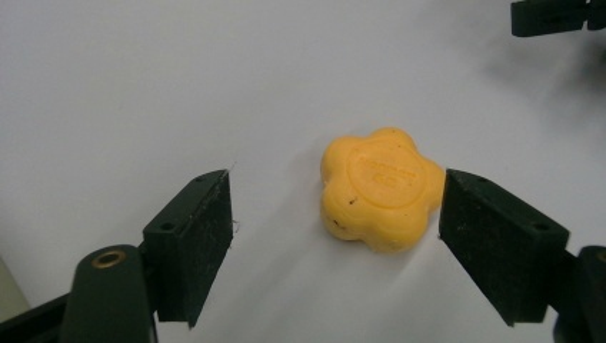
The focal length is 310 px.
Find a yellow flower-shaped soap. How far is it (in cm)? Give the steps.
Pixel: (383, 182)
Edge pixels: (383, 129), (383, 250)
Apparent span = 250 - 129 = 121 px
True span ≈ 6.2 cm
Depth = focal length × true span / apparent span = 310 × 6.2 / 121 = 15.9 cm
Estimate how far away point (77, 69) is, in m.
0.224
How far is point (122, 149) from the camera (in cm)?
19.2
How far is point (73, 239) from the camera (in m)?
0.163
